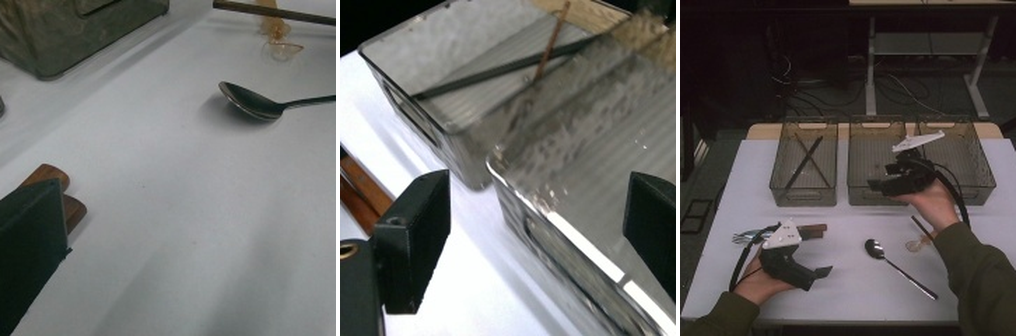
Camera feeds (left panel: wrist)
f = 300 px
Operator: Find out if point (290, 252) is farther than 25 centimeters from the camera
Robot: No.
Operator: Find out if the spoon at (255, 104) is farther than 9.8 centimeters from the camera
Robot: Yes.
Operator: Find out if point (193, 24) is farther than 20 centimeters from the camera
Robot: Yes.
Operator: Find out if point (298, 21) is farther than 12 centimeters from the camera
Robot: Yes.
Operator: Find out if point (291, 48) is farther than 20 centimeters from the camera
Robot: Yes.
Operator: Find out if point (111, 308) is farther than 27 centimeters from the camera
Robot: No.
